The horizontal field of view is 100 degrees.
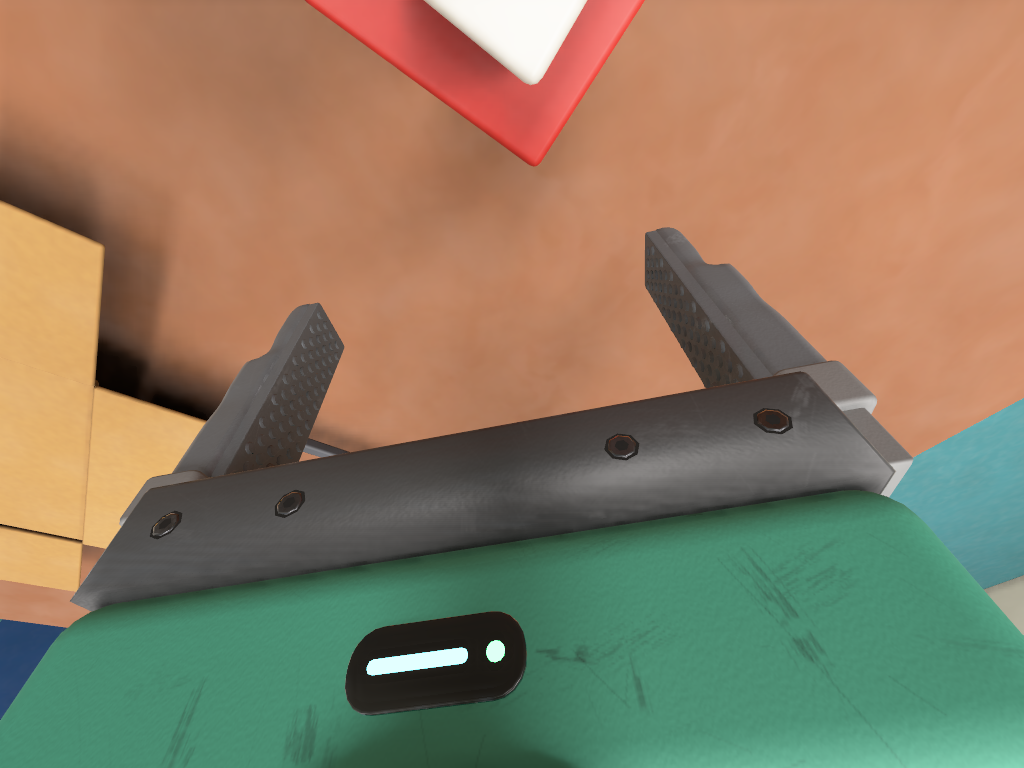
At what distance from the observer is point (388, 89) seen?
175 mm

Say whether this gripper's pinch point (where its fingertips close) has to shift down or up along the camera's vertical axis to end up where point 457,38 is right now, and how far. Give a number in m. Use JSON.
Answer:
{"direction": "up", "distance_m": 0.036}

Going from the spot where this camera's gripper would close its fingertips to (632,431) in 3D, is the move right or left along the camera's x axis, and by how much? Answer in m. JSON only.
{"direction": "right", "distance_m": 0.027}

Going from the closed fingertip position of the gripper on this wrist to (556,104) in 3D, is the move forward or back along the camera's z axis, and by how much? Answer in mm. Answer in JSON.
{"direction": "back", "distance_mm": 58}

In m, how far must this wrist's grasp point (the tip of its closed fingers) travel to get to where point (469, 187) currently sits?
0.080

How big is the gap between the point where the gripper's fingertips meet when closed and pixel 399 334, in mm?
117

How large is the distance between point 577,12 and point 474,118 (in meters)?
0.037

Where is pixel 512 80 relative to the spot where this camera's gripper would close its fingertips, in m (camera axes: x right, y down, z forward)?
(0.010, -0.031, -0.061)

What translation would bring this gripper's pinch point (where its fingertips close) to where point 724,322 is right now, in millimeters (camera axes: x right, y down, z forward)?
(58, 18, -52)

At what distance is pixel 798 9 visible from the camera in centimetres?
16.5

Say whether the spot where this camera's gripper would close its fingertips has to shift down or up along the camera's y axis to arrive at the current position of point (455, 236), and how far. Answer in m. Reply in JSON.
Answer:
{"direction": "up", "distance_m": 0.043}

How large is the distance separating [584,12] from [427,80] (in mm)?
33

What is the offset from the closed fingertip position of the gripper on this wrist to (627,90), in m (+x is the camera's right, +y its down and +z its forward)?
(0.058, -0.091, 0.030)

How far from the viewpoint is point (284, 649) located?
48mm

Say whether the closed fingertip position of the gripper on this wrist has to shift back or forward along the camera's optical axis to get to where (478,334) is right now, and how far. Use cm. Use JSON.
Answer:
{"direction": "forward", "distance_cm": 10.6}

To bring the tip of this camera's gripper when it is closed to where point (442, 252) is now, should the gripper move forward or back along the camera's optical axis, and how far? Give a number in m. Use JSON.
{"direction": "forward", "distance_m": 0.072}

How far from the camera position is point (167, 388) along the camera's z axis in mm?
269

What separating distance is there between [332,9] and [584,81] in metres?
0.050

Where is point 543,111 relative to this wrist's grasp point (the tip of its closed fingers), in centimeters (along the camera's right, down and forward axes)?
(1.7, -2.7, -5.7)

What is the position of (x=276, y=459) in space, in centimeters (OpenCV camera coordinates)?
(-6.1, 1.9, 11.0)
